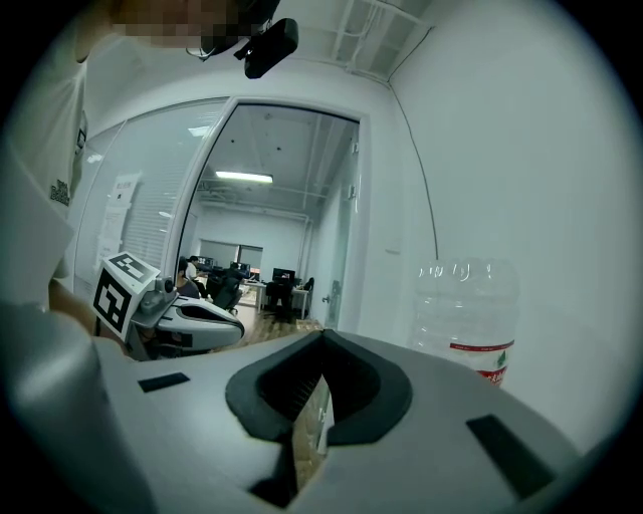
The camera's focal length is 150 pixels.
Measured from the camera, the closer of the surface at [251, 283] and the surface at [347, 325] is the surface at [347, 325].
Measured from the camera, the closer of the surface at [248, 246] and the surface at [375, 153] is the surface at [375, 153].
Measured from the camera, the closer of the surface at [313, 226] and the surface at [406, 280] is the surface at [406, 280].
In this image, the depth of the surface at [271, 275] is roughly 4.28 metres.
